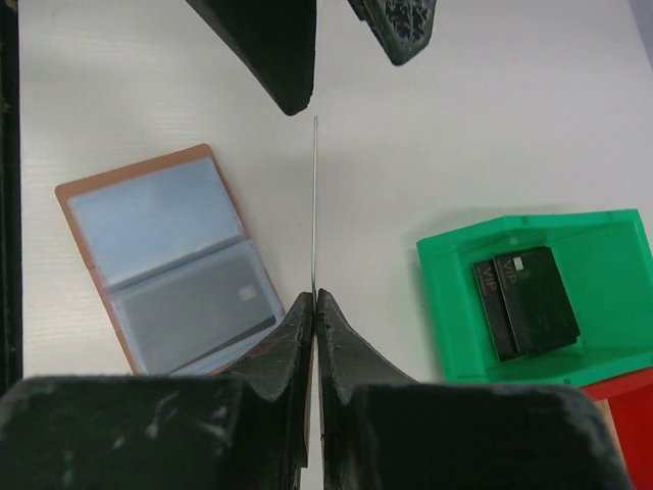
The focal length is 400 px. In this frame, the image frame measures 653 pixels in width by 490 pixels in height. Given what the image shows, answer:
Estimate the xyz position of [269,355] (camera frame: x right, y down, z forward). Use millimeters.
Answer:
(-12, 24, 88)

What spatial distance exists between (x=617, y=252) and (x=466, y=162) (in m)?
0.148

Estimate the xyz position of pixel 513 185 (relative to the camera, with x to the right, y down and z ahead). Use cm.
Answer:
(18.6, -6.2, 39.4)

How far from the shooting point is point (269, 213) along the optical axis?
0.988 ft

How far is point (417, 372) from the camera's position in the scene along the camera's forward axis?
0.312 meters

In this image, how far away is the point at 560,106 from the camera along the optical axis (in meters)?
0.449

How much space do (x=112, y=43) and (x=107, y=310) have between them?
195 millimetres

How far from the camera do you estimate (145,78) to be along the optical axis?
0.960 feet

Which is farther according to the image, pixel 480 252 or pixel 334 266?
pixel 480 252

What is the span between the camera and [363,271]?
12.44 inches

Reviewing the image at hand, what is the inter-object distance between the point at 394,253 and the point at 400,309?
46 mm

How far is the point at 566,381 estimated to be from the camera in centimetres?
25.9

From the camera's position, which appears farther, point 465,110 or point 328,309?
point 465,110

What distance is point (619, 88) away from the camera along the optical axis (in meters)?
0.497

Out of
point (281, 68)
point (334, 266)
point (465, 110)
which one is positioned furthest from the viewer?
point (465, 110)

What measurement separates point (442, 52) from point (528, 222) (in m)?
0.219

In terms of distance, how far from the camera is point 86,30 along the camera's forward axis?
0.286 metres
